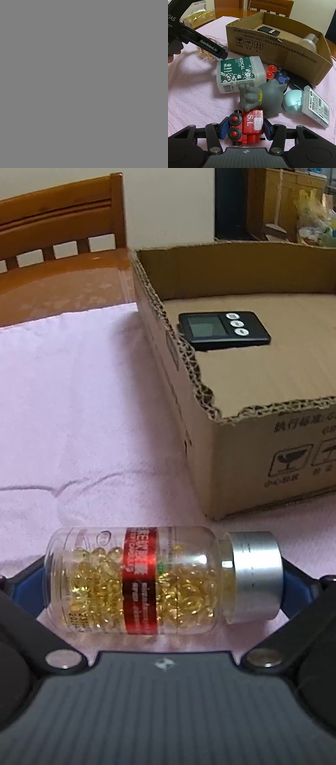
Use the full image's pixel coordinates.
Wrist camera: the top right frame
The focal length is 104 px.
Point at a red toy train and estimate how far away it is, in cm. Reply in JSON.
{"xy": [248, 125], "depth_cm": 12.5}
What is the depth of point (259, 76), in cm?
16.6
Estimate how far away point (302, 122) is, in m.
0.17
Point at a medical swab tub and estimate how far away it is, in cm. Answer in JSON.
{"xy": [238, 74], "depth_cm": 16.6}
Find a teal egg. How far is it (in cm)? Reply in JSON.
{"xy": [293, 103], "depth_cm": 16.6}
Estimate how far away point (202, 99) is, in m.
0.19
